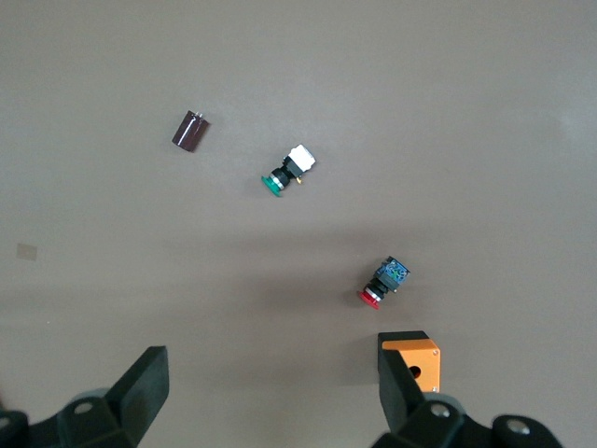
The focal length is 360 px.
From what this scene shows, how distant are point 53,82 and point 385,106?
1.590 ft

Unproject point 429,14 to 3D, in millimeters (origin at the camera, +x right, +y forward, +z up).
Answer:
(185, 514, 303)

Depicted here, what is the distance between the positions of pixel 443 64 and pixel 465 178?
0.17 meters

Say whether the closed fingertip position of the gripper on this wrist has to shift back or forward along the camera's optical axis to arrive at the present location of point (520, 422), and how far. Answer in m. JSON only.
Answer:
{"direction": "back", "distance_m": 0.068}

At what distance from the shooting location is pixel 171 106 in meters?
0.53

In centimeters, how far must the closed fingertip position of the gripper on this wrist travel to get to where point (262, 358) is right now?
45.2

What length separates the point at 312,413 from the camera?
60.0cm

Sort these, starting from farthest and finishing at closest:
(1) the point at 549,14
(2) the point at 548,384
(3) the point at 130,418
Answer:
(2) the point at 548,384 > (1) the point at 549,14 > (3) the point at 130,418

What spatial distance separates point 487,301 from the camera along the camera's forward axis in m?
0.58

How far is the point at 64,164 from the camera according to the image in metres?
0.54

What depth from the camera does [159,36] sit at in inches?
20.15

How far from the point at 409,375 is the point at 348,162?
1.460 feet

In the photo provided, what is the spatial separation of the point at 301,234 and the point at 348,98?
21.4cm

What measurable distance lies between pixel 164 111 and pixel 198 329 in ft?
1.11

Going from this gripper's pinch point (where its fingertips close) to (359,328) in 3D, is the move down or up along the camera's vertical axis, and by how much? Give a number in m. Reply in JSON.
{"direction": "down", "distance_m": 0.105}

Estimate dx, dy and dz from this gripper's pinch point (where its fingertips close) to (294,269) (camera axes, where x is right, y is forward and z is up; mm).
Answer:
(1, 400, -9)

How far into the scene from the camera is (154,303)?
56.8 cm

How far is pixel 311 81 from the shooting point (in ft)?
1.72

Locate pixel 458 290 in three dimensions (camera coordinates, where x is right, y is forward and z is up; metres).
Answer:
(0.251, 0.573, -0.104)

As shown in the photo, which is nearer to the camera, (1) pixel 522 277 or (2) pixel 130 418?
(2) pixel 130 418

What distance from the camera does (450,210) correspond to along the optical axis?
0.56 meters

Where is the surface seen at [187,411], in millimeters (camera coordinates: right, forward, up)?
(-188, 595, -309)

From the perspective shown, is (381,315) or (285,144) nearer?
(285,144)

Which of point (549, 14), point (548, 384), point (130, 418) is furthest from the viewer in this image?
point (548, 384)

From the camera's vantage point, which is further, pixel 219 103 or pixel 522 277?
pixel 522 277

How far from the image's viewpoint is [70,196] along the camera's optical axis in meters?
0.54

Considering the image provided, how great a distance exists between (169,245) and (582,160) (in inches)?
25.49
